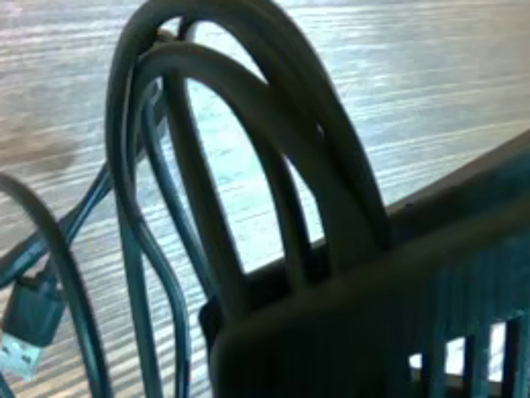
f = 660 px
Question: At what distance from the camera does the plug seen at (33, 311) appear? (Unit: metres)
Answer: Roughly 0.204 metres.

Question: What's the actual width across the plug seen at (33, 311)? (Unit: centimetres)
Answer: It's about 1.5 centimetres across.

